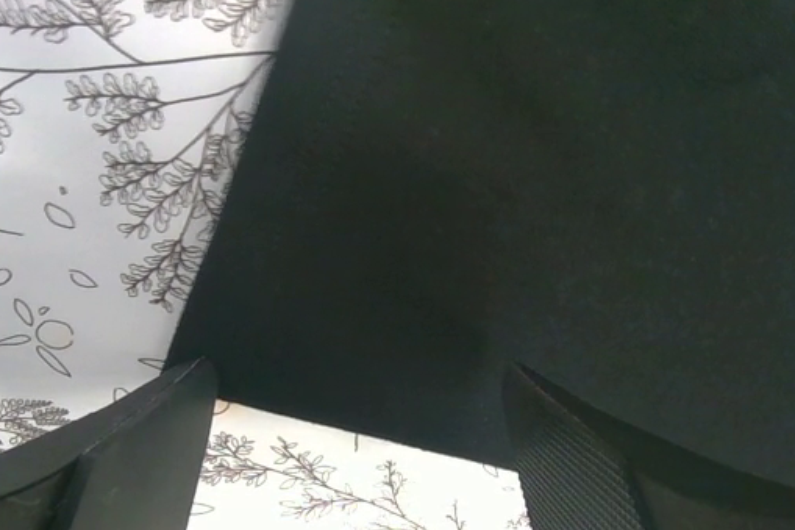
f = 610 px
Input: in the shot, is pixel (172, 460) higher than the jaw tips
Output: No.
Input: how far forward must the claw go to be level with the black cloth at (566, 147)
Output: About 1.5 inches along the axis.
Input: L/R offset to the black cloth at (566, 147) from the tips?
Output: 2.0 inches to the right, roughly.
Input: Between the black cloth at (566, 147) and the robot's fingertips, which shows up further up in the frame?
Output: The black cloth at (566, 147) is further up in the frame.
